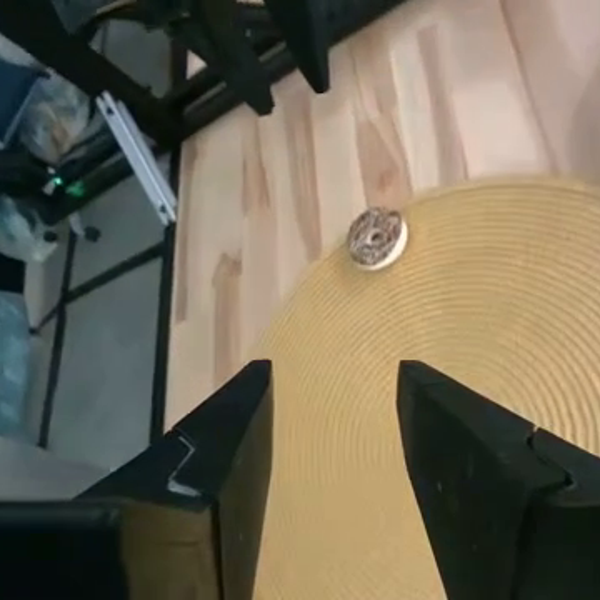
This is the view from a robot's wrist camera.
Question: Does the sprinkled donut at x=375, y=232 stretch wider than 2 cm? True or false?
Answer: true

